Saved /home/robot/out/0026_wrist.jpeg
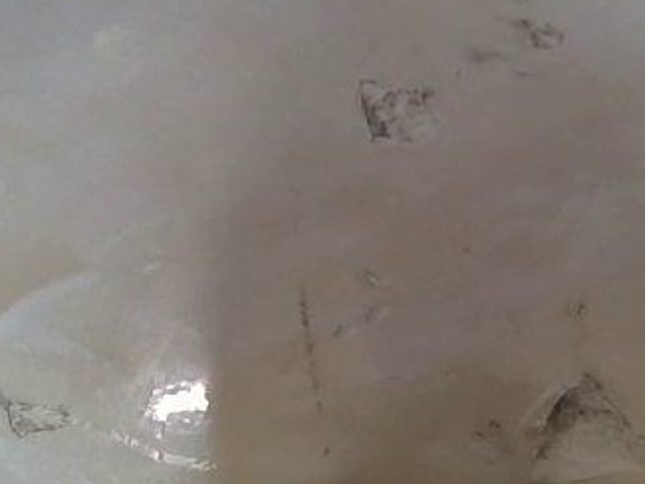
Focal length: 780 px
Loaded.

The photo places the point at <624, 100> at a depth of 3 inches.
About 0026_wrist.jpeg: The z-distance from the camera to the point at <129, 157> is 3 inches.
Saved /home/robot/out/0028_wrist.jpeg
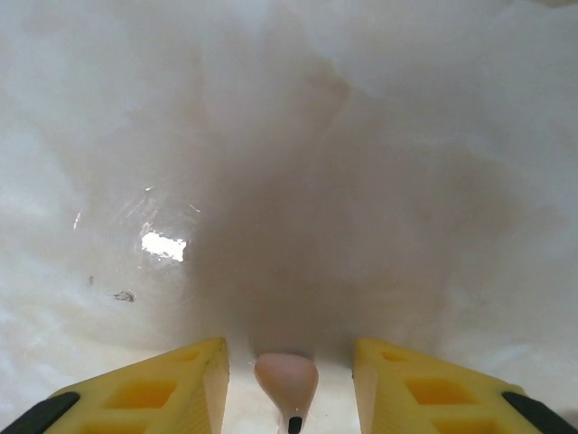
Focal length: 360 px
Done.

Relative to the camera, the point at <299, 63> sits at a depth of 3 inches.
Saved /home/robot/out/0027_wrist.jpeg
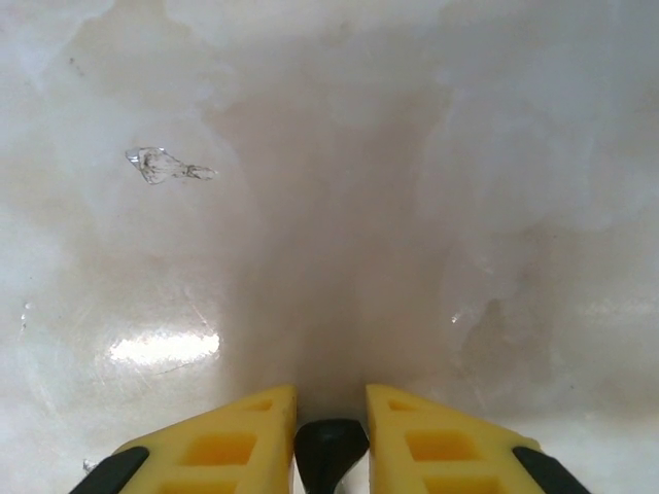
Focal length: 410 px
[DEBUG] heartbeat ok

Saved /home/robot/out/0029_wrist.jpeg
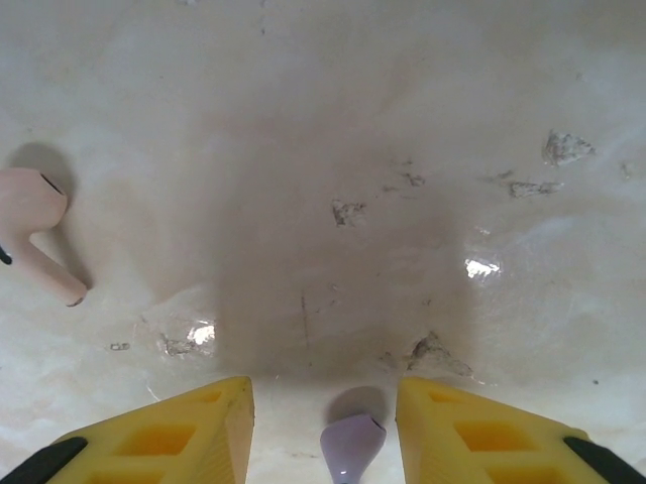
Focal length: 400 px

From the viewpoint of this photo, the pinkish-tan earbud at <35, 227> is 3 inches away.
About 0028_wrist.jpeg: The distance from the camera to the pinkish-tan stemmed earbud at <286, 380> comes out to 3 inches.
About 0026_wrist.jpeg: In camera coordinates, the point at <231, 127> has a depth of 3 inches.
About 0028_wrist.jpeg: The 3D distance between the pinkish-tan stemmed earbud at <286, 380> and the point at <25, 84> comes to 4 inches.
